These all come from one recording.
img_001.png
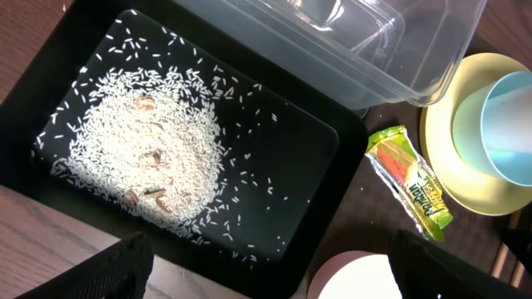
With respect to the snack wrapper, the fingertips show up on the left side of the frame.
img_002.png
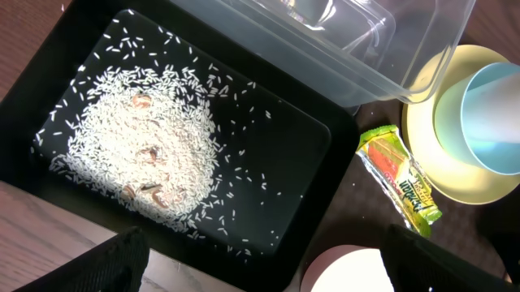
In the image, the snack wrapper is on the right.
